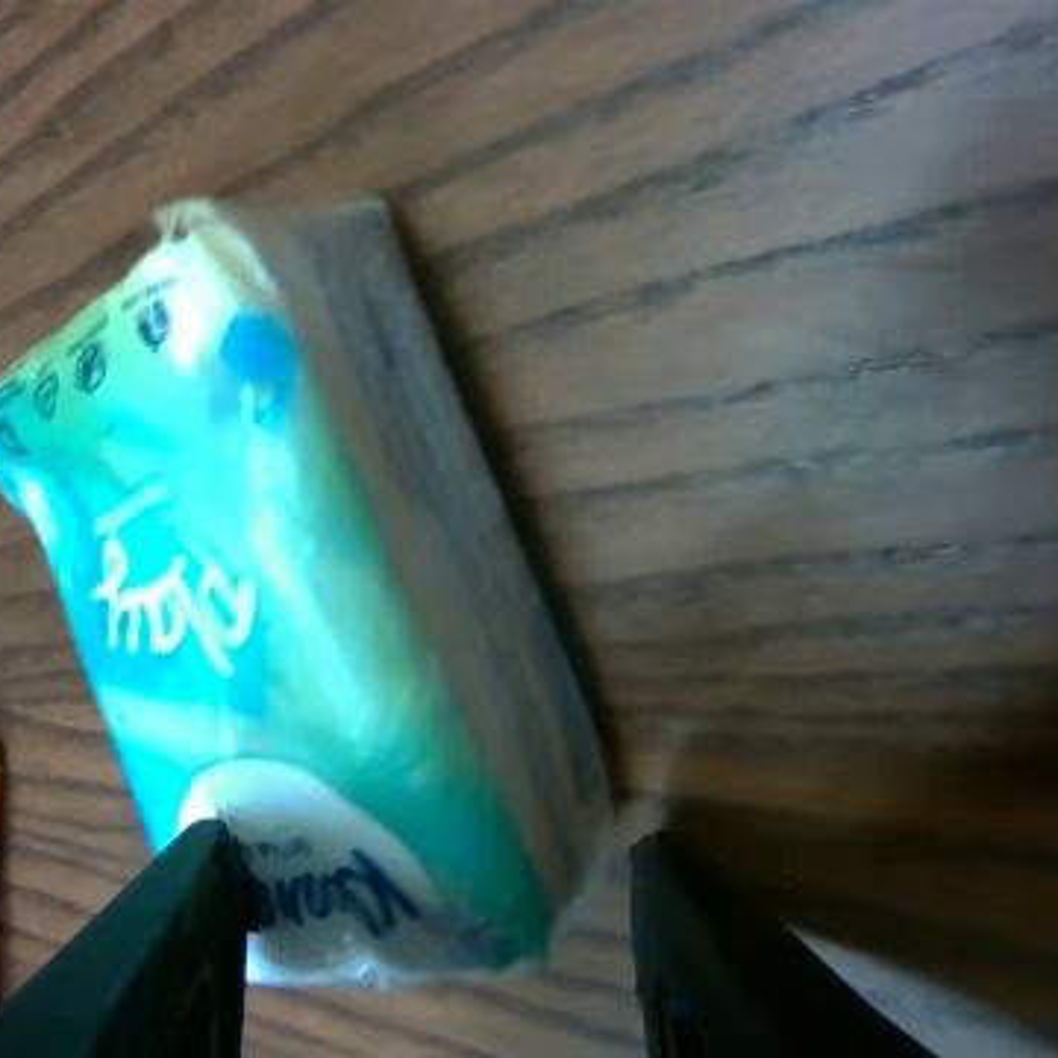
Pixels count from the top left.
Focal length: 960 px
**Question:** With the gripper opened to 1.9 cm, will the teal packet fit between the fingers?
**Answer:** No.

